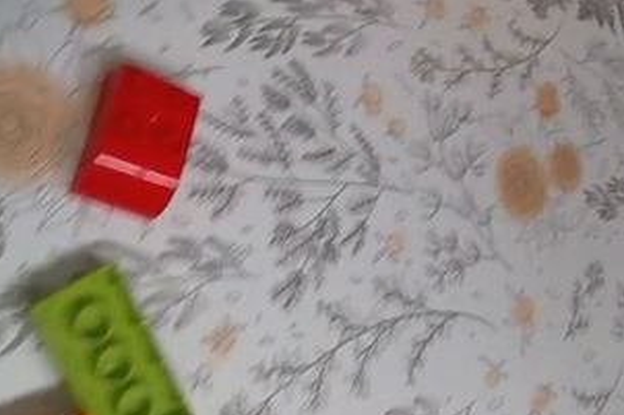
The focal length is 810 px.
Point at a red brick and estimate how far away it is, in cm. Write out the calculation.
Position in the image: (137, 139)
Edges: (118, 209), (157, 76)
Span in pixels = √((157 - 118)² + (209 - 76)²) = 139 px
Actual span ≈ 4.9 cm
Depth = focal length · actual span / span in pixels = 810 · 4.9 / 139 = 28.6 cm
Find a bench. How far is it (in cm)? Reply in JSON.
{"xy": [470, 347], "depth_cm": 39.0}
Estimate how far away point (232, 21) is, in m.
0.332
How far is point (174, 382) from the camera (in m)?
0.281
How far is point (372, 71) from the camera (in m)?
0.375
